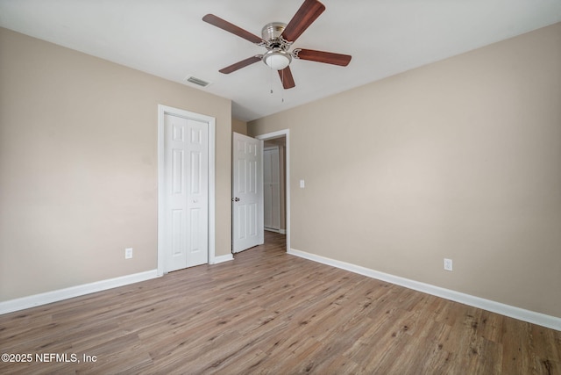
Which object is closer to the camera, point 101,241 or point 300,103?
point 101,241

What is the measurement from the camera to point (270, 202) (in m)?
6.19

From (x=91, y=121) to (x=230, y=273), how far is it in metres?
2.40

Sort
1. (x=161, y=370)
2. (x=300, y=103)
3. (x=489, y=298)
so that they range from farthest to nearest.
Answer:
1. (x=300, y=103)
2. (x=489, y=298)
3. (x=161, y=370)

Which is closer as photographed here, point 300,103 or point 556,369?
point 556,369

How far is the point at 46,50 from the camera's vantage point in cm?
230

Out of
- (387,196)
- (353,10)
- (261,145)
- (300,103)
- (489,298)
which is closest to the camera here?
(353,10)

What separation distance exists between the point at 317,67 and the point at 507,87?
182 cm

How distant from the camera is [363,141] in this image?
3.18 metres

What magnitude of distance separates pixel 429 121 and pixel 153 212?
347 centimetres

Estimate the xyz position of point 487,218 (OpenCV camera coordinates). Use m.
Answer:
(2.03, 0.30, 2.28)

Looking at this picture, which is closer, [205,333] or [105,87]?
[205,333]

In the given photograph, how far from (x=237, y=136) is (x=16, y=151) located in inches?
105

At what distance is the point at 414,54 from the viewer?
2.46m

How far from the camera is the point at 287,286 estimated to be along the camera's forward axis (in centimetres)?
273

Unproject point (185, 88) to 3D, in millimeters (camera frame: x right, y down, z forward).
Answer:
(-1332, -1388, 3266)

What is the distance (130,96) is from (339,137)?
277 centimetres

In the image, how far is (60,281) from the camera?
2.35m

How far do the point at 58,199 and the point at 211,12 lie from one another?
2318 mm

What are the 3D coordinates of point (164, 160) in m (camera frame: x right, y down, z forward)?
(-1.55, -0.36, 3.10)

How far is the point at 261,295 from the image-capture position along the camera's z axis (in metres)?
2.50

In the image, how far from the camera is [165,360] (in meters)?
1.57

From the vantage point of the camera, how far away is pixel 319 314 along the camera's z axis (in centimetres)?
214
